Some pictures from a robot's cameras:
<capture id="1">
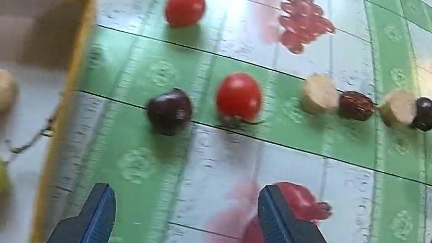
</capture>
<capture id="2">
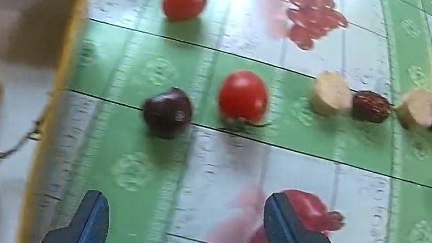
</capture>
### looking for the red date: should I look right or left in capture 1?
right

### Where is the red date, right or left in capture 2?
right

